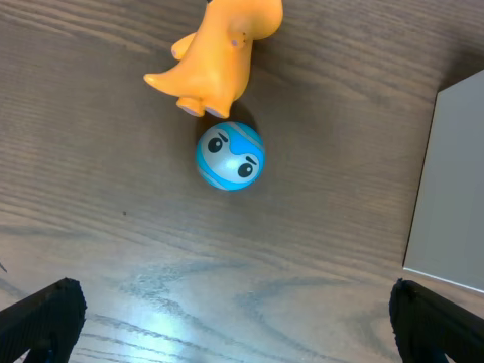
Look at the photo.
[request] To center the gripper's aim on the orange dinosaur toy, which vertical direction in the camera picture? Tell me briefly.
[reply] Should be up.
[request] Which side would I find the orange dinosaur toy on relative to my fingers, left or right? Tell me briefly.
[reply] Left!
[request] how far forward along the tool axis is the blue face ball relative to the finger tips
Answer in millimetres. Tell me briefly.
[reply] 166 mm forward.
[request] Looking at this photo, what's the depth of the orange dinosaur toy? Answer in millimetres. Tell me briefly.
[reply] Maybe 261 mm.
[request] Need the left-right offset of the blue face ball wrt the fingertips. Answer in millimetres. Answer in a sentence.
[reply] It comes to 3 mm to the left.
